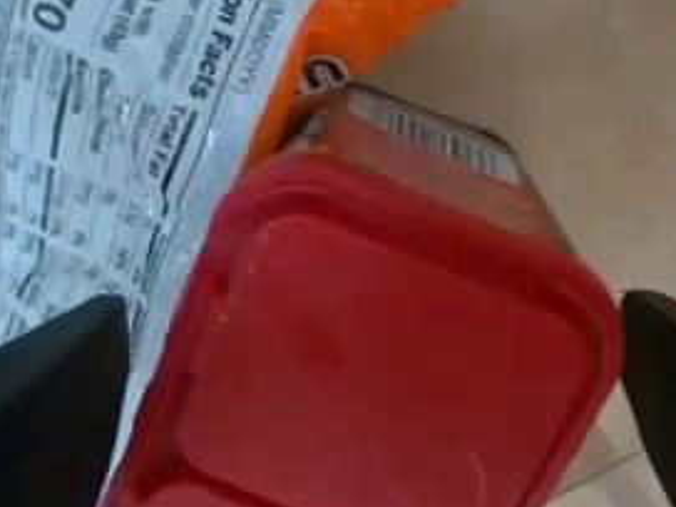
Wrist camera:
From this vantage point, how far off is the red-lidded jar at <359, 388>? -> 9.4 cm.
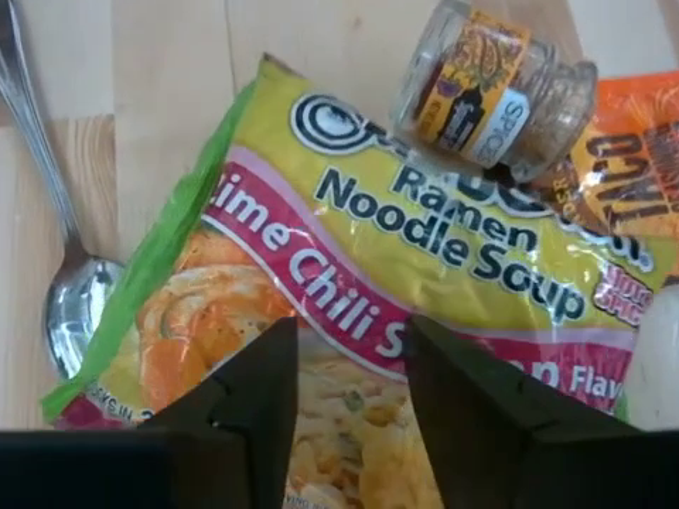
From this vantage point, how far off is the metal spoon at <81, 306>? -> 13.8 cm.
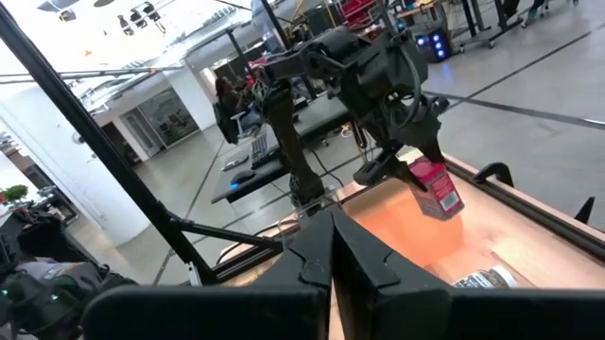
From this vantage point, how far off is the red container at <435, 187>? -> 46.5 cm.
